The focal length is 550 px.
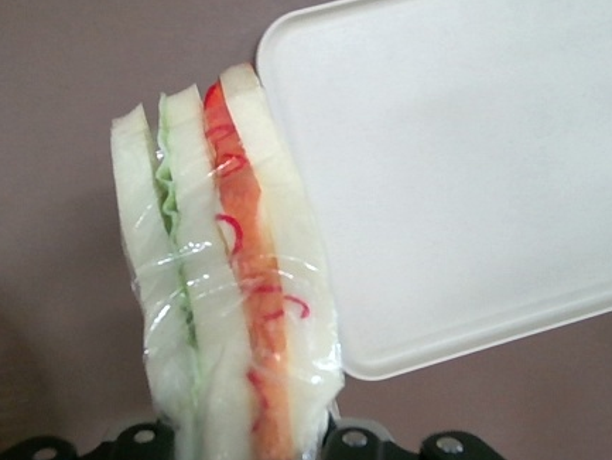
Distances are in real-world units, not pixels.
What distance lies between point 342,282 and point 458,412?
0.144m

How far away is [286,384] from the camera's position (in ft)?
0.425

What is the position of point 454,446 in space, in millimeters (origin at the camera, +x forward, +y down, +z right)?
(112, 44, 30)

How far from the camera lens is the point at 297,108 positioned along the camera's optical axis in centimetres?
37.3

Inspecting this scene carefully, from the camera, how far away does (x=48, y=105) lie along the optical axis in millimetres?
356

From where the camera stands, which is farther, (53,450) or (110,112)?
(110,112)

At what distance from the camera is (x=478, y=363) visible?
0.427m

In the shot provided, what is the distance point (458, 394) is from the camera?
0.430 metres

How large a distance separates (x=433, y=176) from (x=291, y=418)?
0.970 ft

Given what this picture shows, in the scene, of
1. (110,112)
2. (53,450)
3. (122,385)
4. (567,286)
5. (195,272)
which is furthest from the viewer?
(567,286)

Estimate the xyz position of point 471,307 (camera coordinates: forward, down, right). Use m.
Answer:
(0.416, 0.058, 0.124)

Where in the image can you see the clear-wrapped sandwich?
(225,293)

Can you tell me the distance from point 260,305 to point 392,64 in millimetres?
285

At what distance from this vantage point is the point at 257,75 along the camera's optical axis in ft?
1.189

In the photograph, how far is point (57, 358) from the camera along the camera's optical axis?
386 mm

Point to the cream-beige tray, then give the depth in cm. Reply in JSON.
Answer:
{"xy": [513, 139], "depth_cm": 39.8}

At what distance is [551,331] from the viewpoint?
43.0 cm

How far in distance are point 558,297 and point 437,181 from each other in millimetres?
135

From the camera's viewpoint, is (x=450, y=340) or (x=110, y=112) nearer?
(x=110, y=112)
